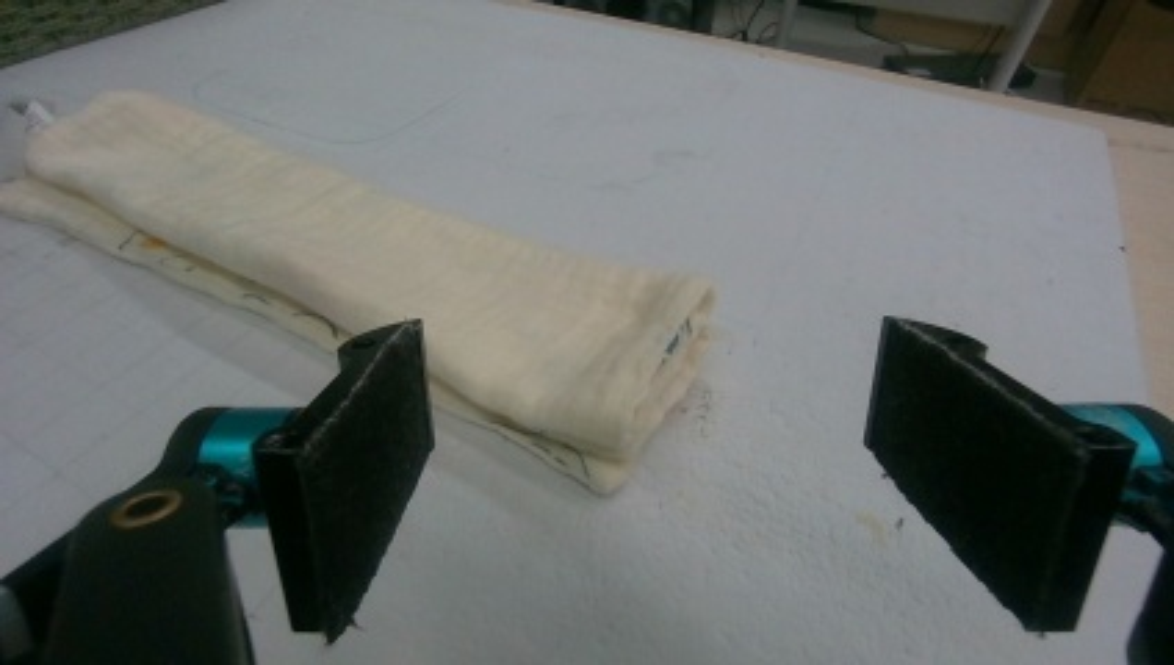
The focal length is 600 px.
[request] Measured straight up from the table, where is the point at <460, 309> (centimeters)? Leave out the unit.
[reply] 2.0
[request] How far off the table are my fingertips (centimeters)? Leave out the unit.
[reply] 6.5
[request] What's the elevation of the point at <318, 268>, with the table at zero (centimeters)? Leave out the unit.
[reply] 2.8
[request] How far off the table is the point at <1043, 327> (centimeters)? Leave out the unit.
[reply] 0.0
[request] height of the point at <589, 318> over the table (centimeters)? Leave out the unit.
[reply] 1.7
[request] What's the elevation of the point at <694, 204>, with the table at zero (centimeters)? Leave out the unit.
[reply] 0.0
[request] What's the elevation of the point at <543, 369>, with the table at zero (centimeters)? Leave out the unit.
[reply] 2.0
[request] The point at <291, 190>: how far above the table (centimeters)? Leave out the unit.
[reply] 1.9
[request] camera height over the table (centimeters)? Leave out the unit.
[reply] 14.9
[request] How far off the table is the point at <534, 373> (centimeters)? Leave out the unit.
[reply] 2.0
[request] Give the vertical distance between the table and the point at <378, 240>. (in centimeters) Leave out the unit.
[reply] 2.0
